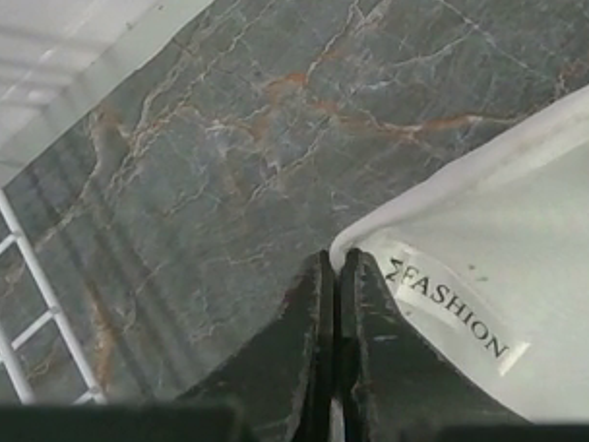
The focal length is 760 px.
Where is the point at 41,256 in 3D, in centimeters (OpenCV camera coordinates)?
(-8.8, 1.2, 27.4)

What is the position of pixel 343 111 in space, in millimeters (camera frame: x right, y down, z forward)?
(15, -33, 225)

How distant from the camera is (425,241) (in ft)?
0.54

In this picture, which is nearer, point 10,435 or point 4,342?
point 10,435

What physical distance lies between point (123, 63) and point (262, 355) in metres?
0.19

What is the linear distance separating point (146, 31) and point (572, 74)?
0.15 metres

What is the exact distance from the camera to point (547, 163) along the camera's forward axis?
0.16 meters

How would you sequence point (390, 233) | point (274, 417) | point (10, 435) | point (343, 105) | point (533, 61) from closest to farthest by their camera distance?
point (10, 435) → point (274, 417) → point (390, 233) → point (533, 61) → point (343, 105)

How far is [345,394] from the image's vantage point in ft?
0.28

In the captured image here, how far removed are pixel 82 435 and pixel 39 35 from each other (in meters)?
0.26

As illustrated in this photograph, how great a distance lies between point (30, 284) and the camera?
0.27m

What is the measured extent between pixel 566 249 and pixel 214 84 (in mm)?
129

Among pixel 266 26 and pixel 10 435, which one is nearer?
pixel 10 435

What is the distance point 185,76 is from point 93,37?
5.0cm

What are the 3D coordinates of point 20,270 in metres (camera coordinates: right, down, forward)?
(-0.096, 0.017, 0.274)

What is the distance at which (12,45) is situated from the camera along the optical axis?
26.6 cm

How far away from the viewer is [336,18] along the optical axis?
0.23m

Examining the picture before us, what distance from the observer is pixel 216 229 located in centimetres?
24.3

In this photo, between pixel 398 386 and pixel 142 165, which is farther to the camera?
pixel 142 165

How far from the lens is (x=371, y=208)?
21.9 centimetres

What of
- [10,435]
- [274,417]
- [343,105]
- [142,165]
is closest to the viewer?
[10,435]

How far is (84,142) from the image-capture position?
269 millimetres

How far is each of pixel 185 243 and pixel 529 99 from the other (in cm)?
11.6
